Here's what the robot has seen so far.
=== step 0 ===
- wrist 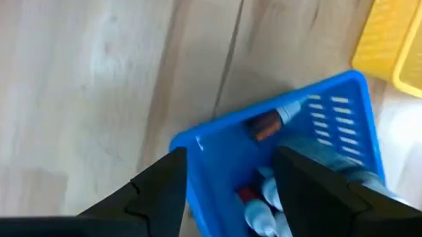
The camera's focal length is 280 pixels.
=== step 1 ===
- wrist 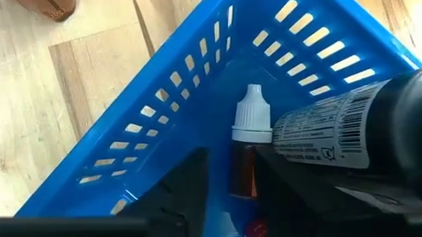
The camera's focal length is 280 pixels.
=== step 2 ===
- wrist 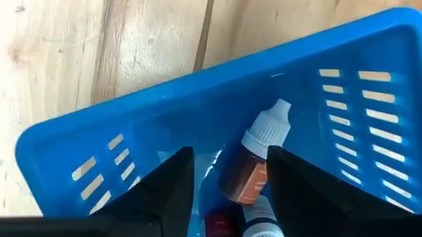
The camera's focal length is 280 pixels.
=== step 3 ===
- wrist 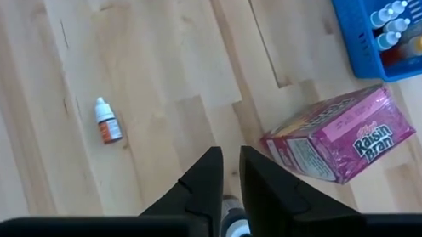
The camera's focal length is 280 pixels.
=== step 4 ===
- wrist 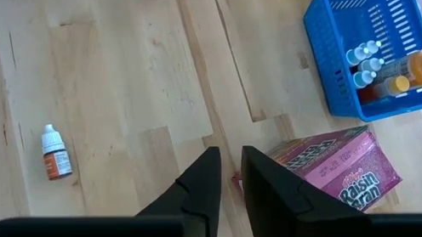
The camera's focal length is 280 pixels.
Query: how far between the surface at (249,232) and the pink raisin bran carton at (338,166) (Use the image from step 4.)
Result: ~14.0 centimetres
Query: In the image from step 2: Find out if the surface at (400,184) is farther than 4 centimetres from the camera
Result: Yes
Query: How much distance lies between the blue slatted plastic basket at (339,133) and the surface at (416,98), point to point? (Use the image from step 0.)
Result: ~10.3 centimetres
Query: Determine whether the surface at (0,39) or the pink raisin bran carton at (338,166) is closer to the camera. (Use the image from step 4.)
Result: The pink raisin bran carton at (338,166)
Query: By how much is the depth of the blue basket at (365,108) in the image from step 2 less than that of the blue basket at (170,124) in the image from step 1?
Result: 2.8 centimetres
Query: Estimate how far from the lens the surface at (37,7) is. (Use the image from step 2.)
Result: ~11.7 centimetres
